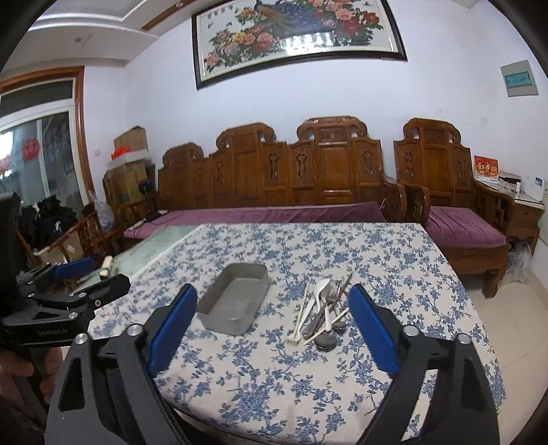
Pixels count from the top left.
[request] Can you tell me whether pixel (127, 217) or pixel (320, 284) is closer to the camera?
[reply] Pixel (320, 284).
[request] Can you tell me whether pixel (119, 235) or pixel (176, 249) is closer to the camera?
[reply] Pixel (176, 249).
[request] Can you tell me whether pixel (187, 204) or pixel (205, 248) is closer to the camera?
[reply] Pixel (205, 248).
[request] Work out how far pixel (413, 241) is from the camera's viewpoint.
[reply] Approximately 641 millimeters.
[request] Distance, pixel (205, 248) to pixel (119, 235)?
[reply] Approximately 1434 millimeters.
